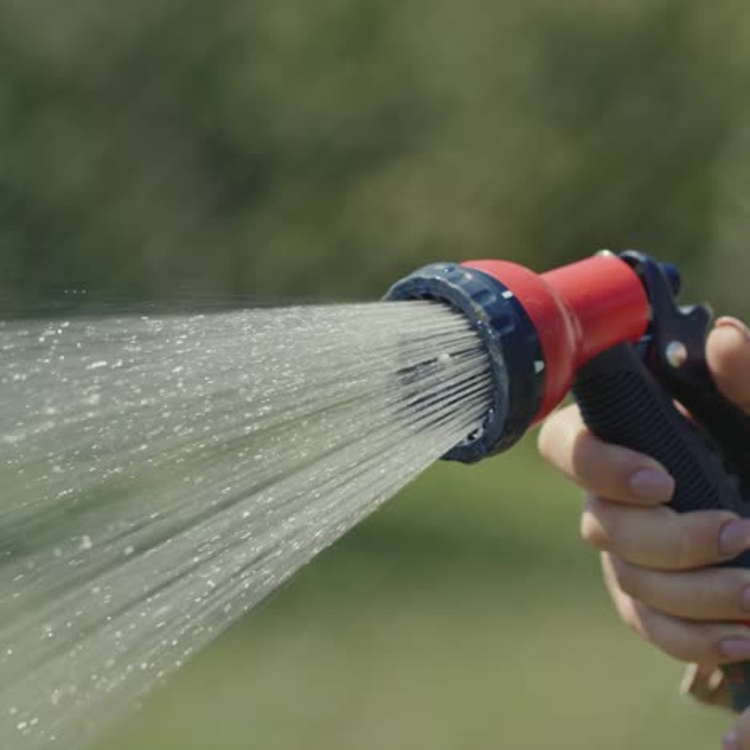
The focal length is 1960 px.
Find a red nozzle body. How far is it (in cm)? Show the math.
Pixel: (576, 313)
Edges: (463, 265), (648, 316)
Size in the image = √((648 − 463)² + (316 − 265)²) = 192 px
Physical size ≈ 5.4 cm
Distance from the camera = focal length × physical size / size in the image = 1960 × 5.4 / 192 = 55.1 cm
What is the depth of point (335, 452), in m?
0.520
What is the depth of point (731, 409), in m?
0.610
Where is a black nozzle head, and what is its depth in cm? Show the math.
Pixel: (499, 345)
Edges: (454, 263), (521, 436)
Size in the image = √((521 − 454)² + (436 − 263)²) = 186 px
Physical size ≈ 4.9 cm
Distance from the camera = focal length × physical size / size in the image = 1960 × 4.9 / 186 = 51.6 cm
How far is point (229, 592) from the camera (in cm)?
50.2
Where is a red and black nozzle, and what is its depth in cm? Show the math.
Pixel: (537, 329)
Edges: (447, 454), (672, 268)
Size in the image = √((672 − 447)² + (454 − 268)²) = 292 px
Physical size ≈ 7.8 cm
Distance from the camera = focal length × physical size / size in the image = 1960 × 7.8 / 292 = 52.4 cm
